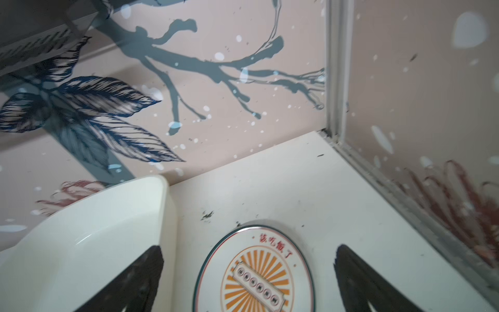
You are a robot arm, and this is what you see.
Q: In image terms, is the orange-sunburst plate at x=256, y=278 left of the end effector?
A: nope
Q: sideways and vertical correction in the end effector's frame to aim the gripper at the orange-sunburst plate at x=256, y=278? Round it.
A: right by 1 in, down by 8 in
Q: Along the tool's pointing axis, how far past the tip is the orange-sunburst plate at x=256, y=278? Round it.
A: 4 in
